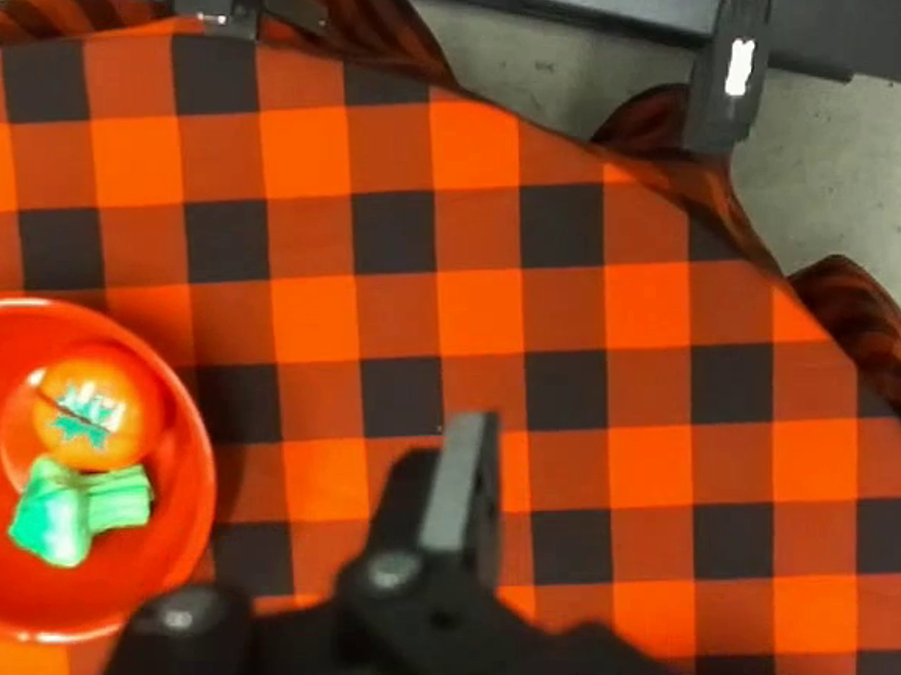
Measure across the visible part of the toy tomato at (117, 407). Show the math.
True size ~ 6.2 cm
Edges: (33, 407), (166, 407)
Size in pixels = 166 - 33 = 133 px
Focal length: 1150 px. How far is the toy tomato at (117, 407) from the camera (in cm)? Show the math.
Depth = focal length * true size / size in pixels = 1150 * 6.2 / 133 = 53.6 cm
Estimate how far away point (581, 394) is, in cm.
56.7
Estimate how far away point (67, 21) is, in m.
0.667
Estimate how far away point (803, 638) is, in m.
0.584
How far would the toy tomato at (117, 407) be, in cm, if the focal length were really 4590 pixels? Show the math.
Depth = focal length * true size / size in pixels = 4590 * 6.2 / 133 = 214.0 cm
